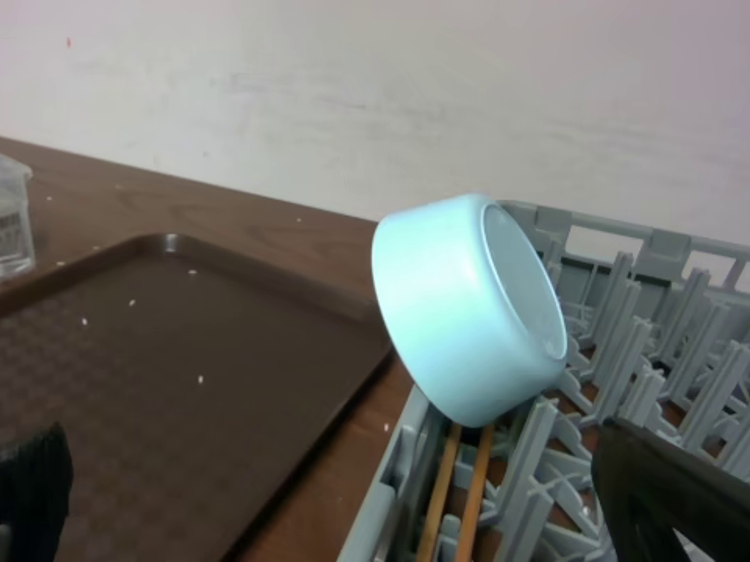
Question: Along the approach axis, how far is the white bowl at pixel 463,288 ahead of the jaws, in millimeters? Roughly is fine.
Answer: 119 millimetres

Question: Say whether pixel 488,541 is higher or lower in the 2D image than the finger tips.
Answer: lower

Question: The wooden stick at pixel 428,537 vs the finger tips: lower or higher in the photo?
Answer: lower

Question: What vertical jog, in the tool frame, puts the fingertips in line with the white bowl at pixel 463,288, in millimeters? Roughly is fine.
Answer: down 20 millimetres

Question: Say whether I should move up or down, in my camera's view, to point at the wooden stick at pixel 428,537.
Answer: down

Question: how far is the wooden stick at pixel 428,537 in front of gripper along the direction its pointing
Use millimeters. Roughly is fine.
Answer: 101 millimetres

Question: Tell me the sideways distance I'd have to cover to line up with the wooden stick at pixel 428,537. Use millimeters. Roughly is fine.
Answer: right 45 millimetres

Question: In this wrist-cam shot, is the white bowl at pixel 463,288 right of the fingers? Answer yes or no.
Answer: yes

